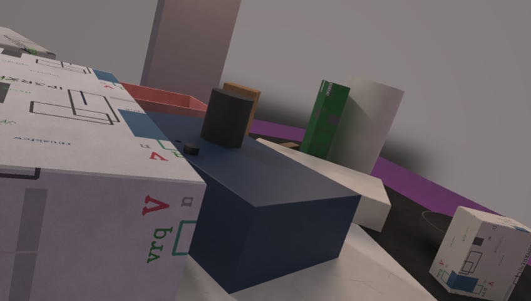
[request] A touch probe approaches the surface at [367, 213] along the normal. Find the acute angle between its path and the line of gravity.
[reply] approximately 90 deg
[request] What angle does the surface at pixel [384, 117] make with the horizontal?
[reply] approximately 89 deg
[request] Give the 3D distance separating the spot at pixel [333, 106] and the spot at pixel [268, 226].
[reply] approximately 0.35 meters
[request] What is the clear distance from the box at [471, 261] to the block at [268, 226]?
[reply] approximately 0.10 meters
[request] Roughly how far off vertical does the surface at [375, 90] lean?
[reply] approximately 0 deg
